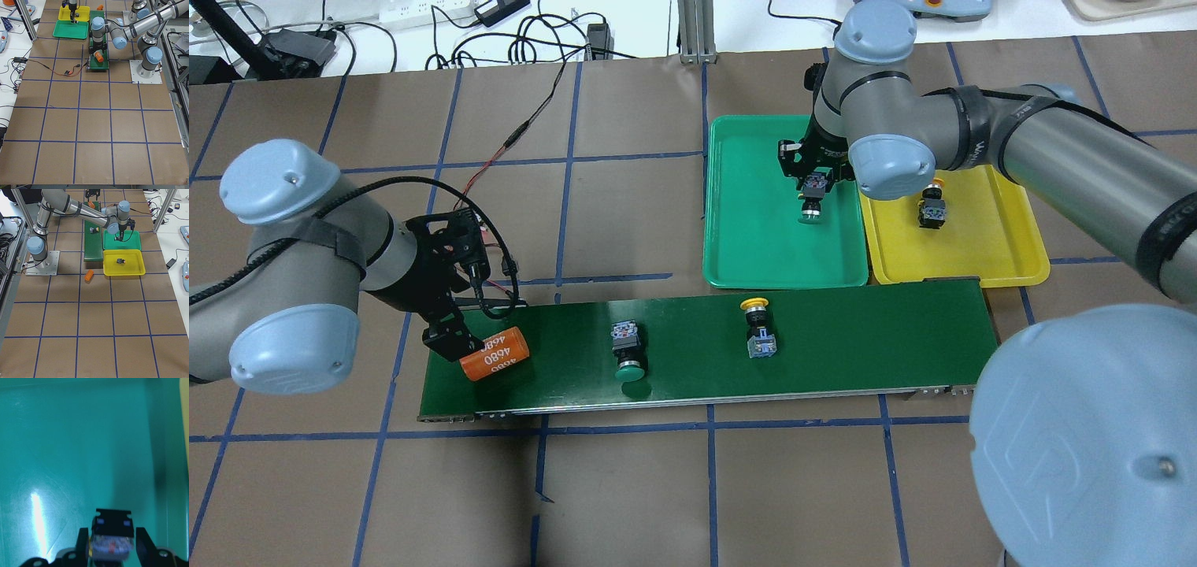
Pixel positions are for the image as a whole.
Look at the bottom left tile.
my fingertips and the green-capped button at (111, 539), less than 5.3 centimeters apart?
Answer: yes
